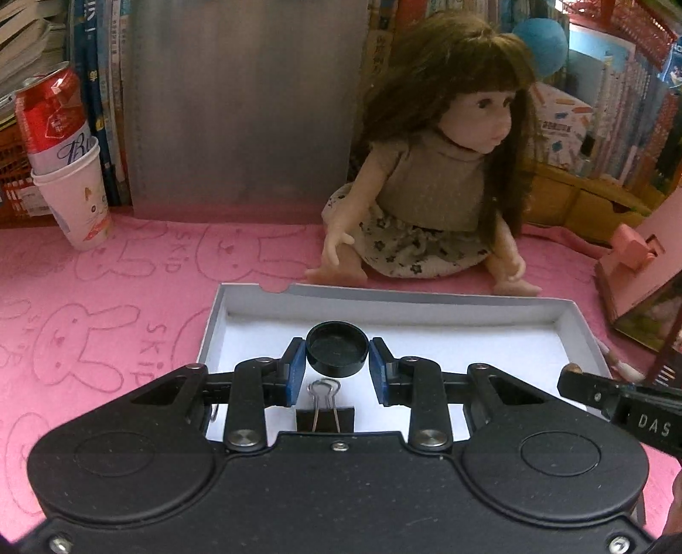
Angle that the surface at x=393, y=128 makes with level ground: 66°
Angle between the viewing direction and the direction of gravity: 45°
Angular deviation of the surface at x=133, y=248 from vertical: 90°
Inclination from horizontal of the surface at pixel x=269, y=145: 77°
